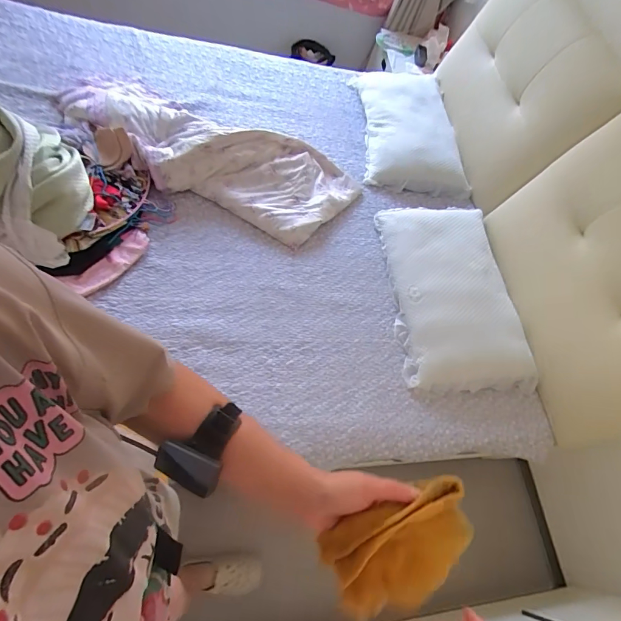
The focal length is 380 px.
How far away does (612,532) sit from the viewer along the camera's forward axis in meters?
1.25

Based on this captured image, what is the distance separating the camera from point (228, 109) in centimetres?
152.8

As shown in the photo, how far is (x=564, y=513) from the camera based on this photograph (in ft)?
4.46

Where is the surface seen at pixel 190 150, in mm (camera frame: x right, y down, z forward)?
(-392, -521, 1243)

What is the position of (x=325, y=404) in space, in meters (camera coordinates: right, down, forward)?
(0.044, 0.274, 1.112)

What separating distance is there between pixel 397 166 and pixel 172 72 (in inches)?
38.75

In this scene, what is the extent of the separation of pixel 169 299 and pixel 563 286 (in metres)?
1.28

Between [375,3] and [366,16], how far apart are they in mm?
70

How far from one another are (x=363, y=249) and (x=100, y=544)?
4.093 ft

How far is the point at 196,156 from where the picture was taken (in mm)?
1245

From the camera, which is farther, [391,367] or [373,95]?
[373,95]

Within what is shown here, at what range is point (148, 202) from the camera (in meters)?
1.23

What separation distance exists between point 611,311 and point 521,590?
995mm

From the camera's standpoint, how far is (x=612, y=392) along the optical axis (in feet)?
4.14

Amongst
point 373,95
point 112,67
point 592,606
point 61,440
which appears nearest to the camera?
point 61,440

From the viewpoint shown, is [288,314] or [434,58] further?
[434,58]

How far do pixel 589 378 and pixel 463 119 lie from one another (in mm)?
1169

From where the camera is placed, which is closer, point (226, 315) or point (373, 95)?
point (226, 315)

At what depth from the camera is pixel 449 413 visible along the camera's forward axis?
1.20 metres

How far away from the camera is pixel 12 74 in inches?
53.56

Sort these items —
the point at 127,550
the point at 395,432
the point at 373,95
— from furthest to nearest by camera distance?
the point at 373,95, the point at 395,432, the point at 127,550

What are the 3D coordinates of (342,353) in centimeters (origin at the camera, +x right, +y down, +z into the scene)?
(10.1, 13.7, 120.2)

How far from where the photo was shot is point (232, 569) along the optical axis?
1.21m
